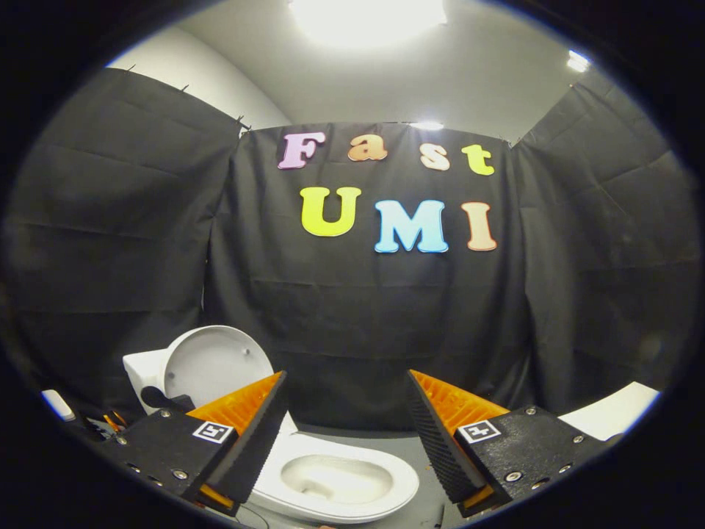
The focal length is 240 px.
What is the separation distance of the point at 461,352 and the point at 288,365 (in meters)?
0.82

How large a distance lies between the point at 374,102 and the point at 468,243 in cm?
269.0

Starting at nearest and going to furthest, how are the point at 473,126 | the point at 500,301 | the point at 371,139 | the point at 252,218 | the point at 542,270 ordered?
the point at 542,270 → the point at 500,301 → the point at 252,218 → the point at 371,139 → the point at 473,126

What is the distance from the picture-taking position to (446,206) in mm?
1140

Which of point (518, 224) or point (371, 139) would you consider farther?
point (371, 139)

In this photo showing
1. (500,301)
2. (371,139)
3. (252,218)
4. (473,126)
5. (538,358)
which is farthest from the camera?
(473,126)

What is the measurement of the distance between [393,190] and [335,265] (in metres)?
0.55

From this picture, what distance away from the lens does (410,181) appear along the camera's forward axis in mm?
1204

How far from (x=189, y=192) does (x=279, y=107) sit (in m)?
2.61

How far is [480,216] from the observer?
3.604 feet

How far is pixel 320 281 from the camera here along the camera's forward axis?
3.645 feet

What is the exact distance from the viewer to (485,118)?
7.344 ft

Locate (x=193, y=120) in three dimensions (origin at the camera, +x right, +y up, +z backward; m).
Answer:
(-0.990, 1.046, -0.976)

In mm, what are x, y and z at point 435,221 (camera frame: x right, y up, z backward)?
(411, 247, -1125)

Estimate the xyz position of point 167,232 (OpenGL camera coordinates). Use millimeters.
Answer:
(-901, 191, -914)

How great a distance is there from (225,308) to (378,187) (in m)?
1.06

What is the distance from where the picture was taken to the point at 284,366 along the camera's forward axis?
1.03 m

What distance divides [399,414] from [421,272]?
31.50 inches

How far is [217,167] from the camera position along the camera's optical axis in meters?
1.20

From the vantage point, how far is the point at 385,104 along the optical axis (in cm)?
245.0

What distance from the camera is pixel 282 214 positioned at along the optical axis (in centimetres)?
120.1

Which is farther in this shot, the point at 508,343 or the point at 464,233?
the point at 464,233

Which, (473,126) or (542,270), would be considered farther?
(473,126)
